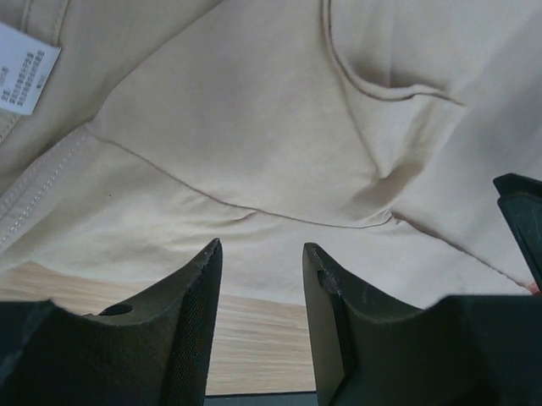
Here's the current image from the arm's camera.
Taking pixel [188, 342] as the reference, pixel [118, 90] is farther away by 6 centimeters.
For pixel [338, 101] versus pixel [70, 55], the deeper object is pixel [338, 101].
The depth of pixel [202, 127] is 16 centimeters.
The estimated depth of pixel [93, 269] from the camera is 20 centimeters.
